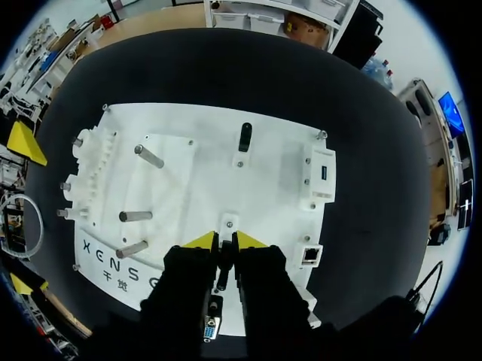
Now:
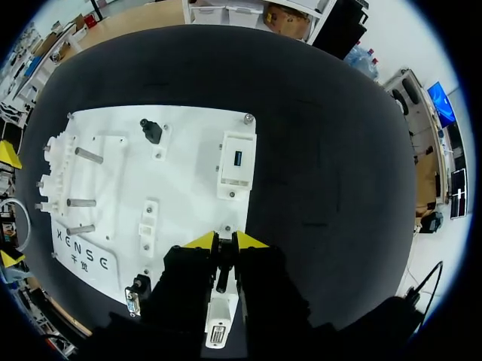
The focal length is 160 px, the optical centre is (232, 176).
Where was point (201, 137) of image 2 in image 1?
[281, 148]
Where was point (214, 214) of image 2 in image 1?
[295, 225]
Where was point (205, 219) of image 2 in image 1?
[287, 231]
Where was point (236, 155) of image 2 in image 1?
[322, 169]
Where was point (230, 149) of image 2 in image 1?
[317, 163]
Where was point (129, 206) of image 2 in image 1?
[199, 219]
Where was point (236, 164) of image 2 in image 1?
[323, 178]
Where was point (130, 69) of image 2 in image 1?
[181, 65]
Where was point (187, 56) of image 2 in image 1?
[246, 61]
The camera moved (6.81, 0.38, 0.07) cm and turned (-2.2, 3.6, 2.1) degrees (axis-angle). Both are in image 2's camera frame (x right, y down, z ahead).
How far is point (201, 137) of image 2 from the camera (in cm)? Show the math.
Match in image 1: (281, 148)
Lens distortion: small
Corrected for the turn = (281, 148) rotated by (2.2, -3.6, -2.1) degrees = (269, 141)
Shift in x = 269 − 201 = 68 px
Pixels from centre = 269 − 232 = 37 px
Depth = (focal length × move right − pixels from centre × move ahead) ÷ shift = (160 × 6.81 − 37 × 0.07) ÷ 68 = (1089.6 − 2.59) ÷ 68 = 1087.01 ÷ 68 = 16.0 cm
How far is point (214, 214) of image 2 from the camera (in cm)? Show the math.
Match in image 1: (295, 225)
Lens distortion: too large to triangulate
Depth by eye ≈ 14.0 cm
